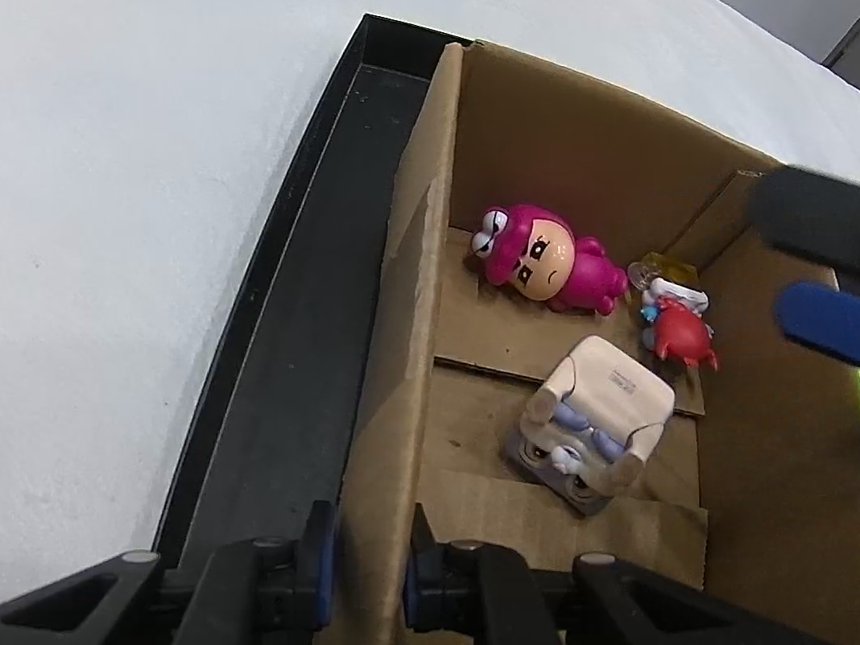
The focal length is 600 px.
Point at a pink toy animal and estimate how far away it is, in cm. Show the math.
Position in the image: (525, 245)
Endpoints: (535, 300), (565, 222)
Apparent span = √((565 - 535)² + (300 - 222)²) = 84 px
True span ≈ 2.9 cm
Depth = focal length × true span / apparent span = 600 × 2.9 / 84 = 20.7 cm
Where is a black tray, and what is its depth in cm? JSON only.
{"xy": [270, 434], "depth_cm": 19.9}
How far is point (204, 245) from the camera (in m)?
0.223
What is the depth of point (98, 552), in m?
0.175
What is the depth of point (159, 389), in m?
0.199
